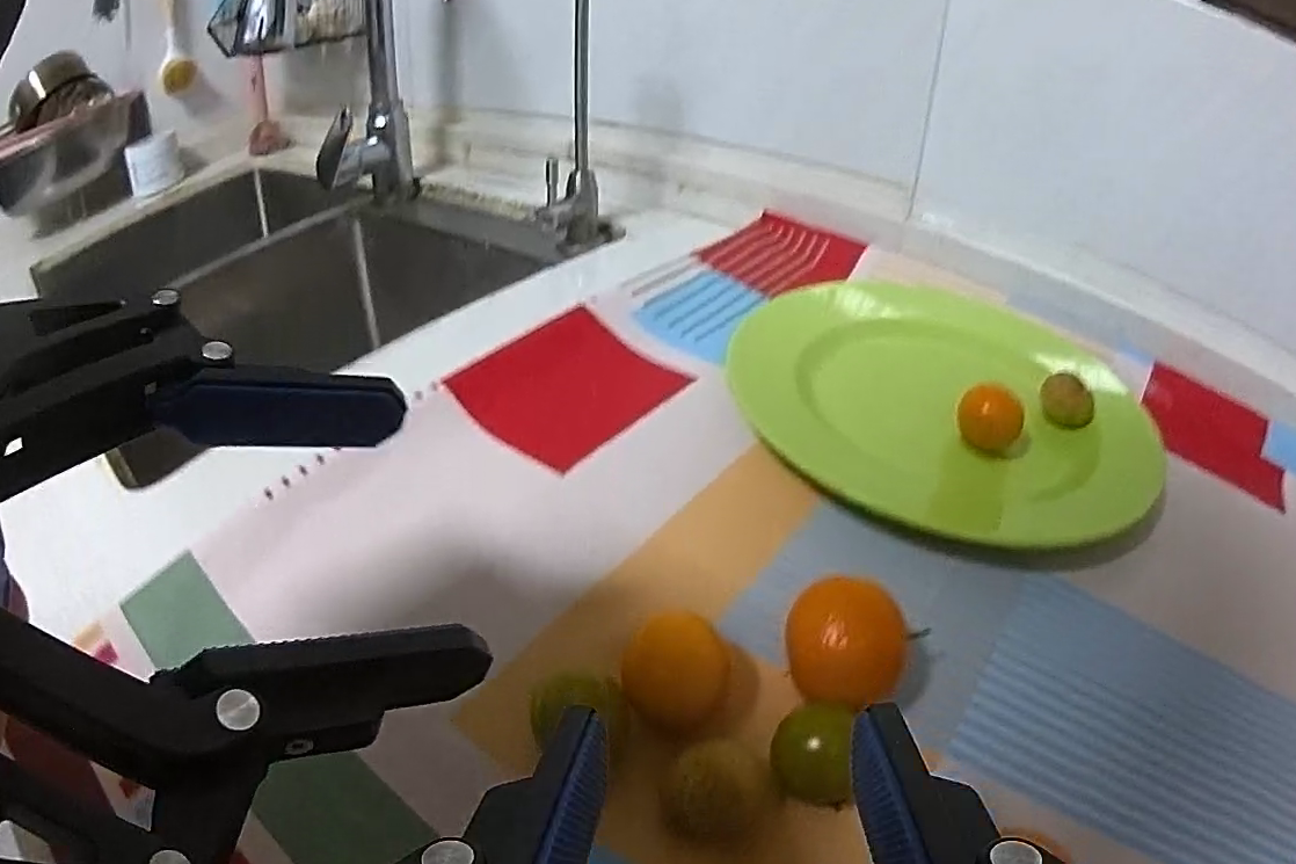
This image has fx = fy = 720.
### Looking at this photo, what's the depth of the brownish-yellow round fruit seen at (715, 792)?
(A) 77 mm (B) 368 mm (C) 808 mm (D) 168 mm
(D) 168 mm

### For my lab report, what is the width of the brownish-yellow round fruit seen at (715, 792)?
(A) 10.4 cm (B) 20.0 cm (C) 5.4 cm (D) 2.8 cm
(D) 2.8 cm

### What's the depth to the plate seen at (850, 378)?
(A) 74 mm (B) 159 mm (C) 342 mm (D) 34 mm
(C) 342 mm

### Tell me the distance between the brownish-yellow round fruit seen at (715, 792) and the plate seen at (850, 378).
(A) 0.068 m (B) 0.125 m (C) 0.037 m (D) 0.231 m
(D) 0.231 m

